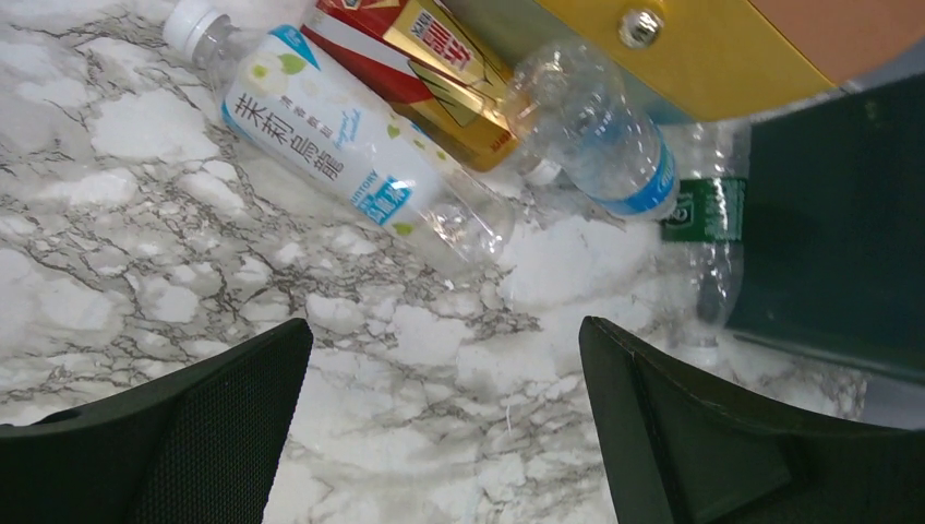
Q1. Which side of the plastic bottle located at (701, 253), left or right from the camera's view, is nearer to the white cap located at (188, 27) for a hand to reach in? Format: JSON
A1. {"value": "left"}

Q2. Someone facing the camera is told to glance toward the plastic bottle located at (701, 253). With 12 o'clock straight ahead, should they glance nearer 3 o'clock or 9 o'clock? Format: JSON
A2. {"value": "9 o'clock"}

Q3. A scanner reads this picture one horizontal line at a time, beginning with the bottom line. Which of the plastic bottle located at (701, 253) or the white cap located at (188, 27) does it reach first? Format: JSON
A3. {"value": "the plastic bottle"}

Q4. Which would a tape measure from the camera show a smaller reading for, the white cap located at (188, 27) or the plastic bottle located at (701, 253)? Format: JSON
A4. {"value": "the white cap"}

